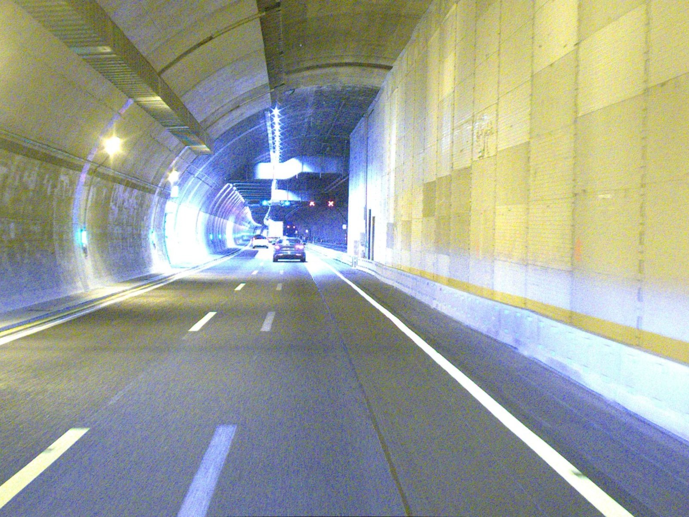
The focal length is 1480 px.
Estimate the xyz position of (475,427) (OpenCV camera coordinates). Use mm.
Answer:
(1064, 1367, 12039)

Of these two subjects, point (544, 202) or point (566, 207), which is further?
point (544, 202)

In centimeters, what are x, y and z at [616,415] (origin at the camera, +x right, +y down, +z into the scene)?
(236, 135, 1282)

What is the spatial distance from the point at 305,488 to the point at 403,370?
8.08 meters

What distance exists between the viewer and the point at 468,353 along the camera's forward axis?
19437mm

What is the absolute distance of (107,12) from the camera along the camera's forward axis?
2548cm

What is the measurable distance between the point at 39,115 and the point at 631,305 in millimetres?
14677

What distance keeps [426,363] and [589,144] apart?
413cm

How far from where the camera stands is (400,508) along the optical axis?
27.7 feet

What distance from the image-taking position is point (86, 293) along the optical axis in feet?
116

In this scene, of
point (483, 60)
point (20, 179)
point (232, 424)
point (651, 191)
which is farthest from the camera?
point (483, 60)

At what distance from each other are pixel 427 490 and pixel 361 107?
67.7 meters

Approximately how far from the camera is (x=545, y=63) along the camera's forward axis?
2382 centimetres

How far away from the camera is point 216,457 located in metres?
10.1

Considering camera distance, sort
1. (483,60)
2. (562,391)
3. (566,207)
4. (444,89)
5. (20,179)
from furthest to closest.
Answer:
(444,89), (483,60), (20,179), (566,207), (562,391)

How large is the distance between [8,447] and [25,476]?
150 cm

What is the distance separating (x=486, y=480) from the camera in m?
9.29

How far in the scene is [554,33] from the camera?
23.1 metres

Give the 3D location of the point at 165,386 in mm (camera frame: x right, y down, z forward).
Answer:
(-1813, 1291, 14952)

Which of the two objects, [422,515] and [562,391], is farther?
[562,391]

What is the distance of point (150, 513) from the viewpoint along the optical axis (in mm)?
8087

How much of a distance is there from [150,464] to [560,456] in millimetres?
2870

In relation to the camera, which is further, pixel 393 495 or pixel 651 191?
pixel 651 191
